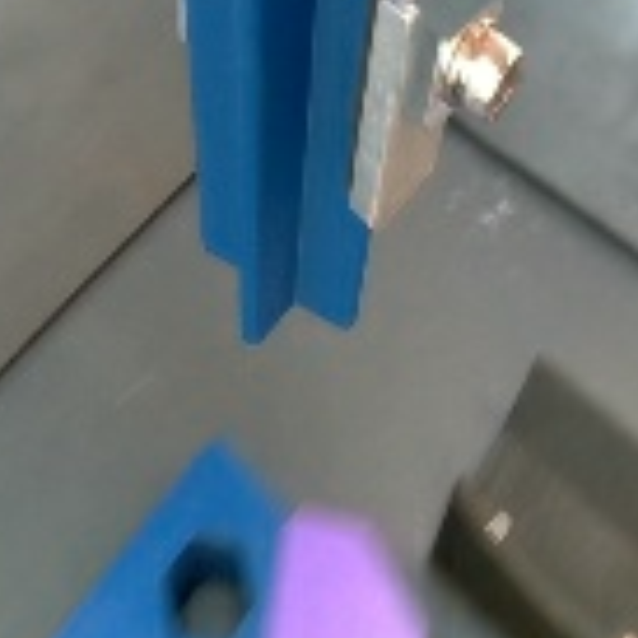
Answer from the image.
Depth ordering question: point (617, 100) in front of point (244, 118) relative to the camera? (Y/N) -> N
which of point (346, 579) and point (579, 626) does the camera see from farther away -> Point (579, 626), I'd say.
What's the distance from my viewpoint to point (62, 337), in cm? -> Maybe 46.5 cm.
